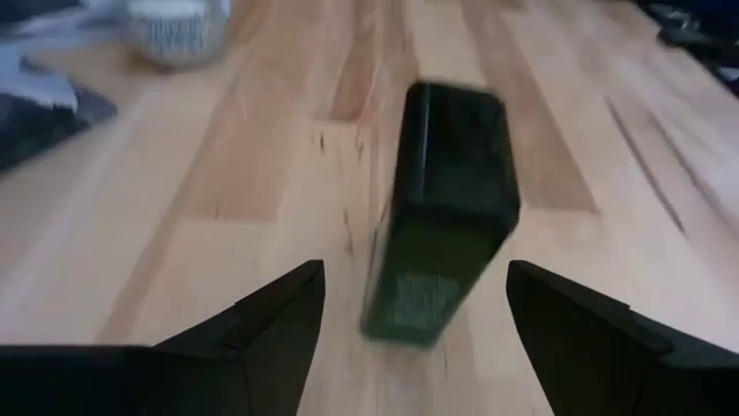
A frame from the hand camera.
> Camera frame question: should the TCP go up or down to point at the green-lidded jar seen at <450, 215>?
up
> Work out how far left or right the green-lidded jar seen at <450, 215> is from the claw. Answer in centimeters.
right: 1.0cm
